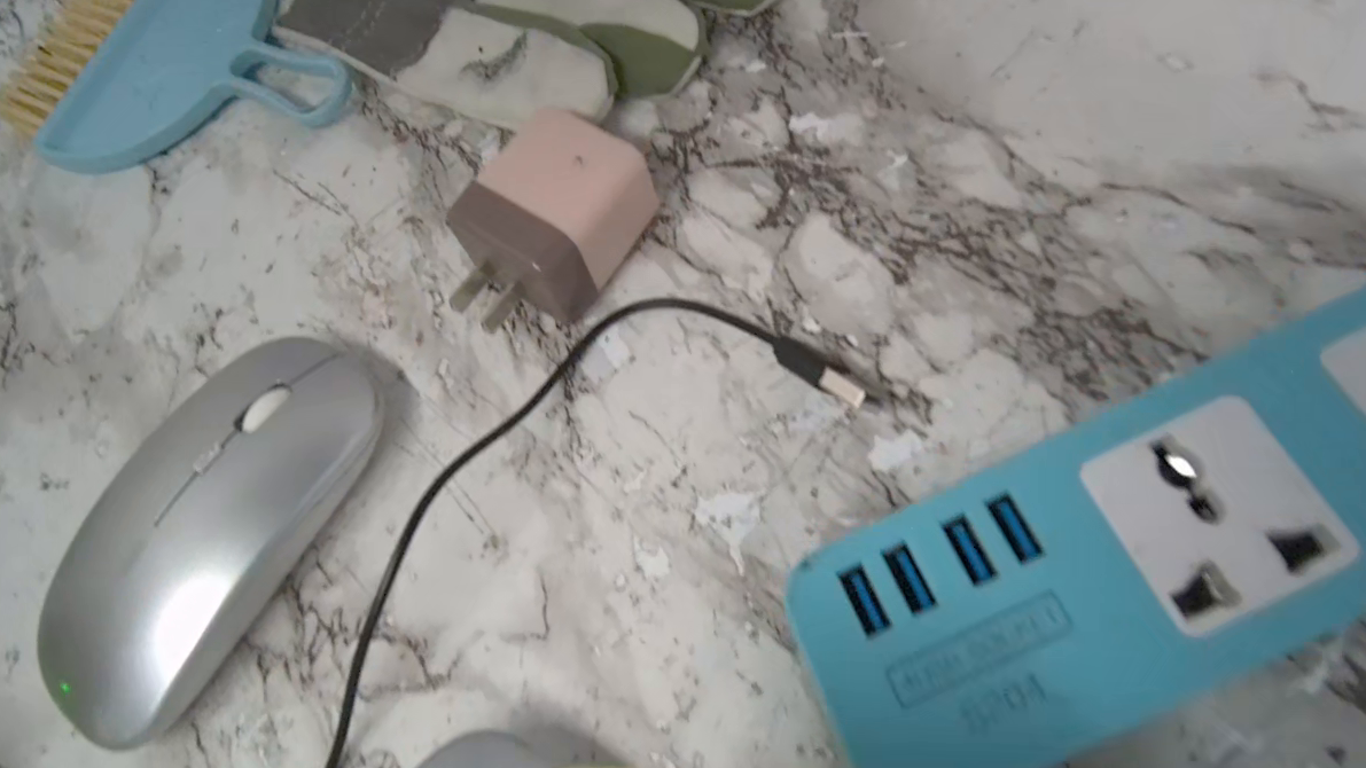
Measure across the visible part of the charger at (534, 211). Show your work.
Actual span ≈ 4.5 cm
Endpoints: (480, 171), (615, 272)
Apparent span = √((615 − 480)² + (272 − 171)²) = 169 px
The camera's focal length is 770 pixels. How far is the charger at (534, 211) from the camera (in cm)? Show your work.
Distance from the camera = focal length × actual span / apparent span = 770 × 4.5 / 169 = 20.5 cm
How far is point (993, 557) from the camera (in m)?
0.14
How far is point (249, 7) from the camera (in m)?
0.29
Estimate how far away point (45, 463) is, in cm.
24.6
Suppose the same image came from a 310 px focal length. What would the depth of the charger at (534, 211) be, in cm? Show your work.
Distance from the camera = focal length × actual span / apparent span = 310 × 4.5 / 169 = 8.3 cm
